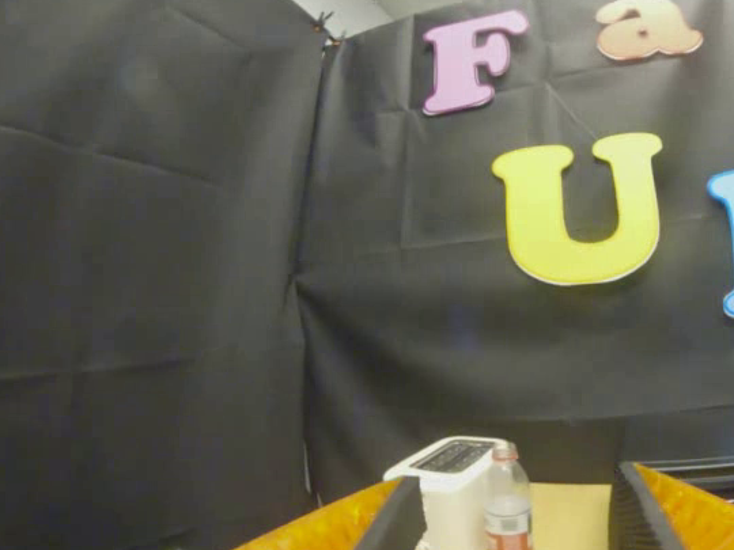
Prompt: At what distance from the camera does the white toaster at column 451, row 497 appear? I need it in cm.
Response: Looks like 49.9 centimeters.

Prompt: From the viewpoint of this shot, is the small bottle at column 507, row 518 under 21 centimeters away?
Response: No

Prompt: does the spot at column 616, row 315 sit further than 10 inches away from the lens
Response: Yes

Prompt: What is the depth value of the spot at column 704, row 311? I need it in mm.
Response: Its depth is about 605 millimeters.

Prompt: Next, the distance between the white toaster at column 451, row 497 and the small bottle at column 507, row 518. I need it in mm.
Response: Close to 80 millimeters.

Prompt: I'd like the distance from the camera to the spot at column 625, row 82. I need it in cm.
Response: I'd say 75.6 centimeters.

